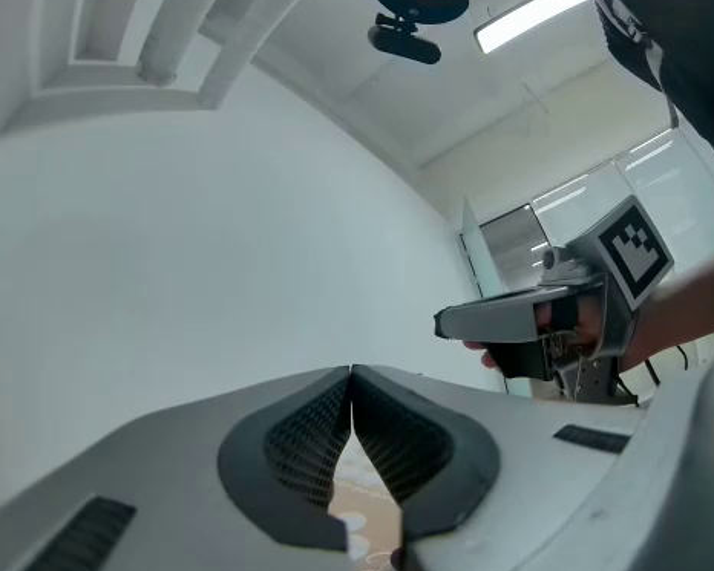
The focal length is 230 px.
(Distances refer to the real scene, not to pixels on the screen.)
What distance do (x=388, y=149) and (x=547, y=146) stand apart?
6.990 ft

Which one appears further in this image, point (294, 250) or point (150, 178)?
point (294, 250)

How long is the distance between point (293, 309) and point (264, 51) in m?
2.029

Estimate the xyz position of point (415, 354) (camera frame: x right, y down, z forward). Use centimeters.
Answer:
(28.1, 33.5, 109.5)

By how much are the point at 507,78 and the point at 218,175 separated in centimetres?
325.0

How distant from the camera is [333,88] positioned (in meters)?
1.727

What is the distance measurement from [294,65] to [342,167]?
1.345m

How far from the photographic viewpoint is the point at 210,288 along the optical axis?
503 millimetres

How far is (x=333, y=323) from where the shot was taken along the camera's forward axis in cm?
77.1

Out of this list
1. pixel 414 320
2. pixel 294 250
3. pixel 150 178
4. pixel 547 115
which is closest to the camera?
pixel 150 178

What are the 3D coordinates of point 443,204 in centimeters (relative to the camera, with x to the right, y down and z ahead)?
(123.0, -112.2, 300.3)

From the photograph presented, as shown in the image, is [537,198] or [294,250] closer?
[294,250]

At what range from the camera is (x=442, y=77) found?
1.794 meters

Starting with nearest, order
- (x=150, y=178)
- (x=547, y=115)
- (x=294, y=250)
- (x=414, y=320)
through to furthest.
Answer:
(x=150, y=178), (x=294, y=250), (x=414, y=320), (x=547, y=115)

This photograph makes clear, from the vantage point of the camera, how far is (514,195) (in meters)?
2.476

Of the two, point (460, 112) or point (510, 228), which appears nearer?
point (460, 112)

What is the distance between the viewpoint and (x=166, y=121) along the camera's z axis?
46.8 centimetres

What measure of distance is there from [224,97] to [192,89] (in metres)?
0.138

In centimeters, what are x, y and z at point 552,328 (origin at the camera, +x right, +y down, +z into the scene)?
(14.3, 3.7, 14.3)

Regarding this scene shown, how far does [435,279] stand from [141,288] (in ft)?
5.324

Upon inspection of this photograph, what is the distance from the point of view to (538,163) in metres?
2.237

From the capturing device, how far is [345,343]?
30.89 inches

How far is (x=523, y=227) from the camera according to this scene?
261.1 cm
